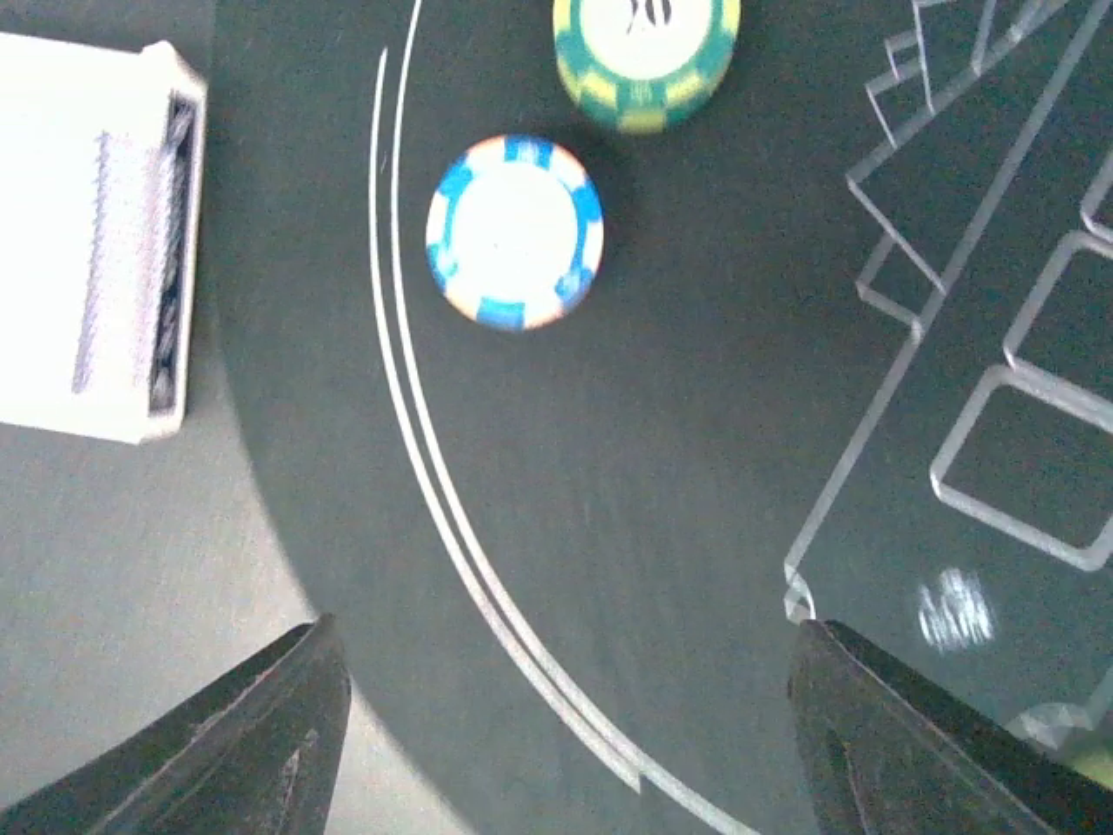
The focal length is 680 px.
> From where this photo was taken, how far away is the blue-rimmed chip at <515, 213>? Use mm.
About 150 mm.
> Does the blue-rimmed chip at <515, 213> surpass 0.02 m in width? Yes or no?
Yes.
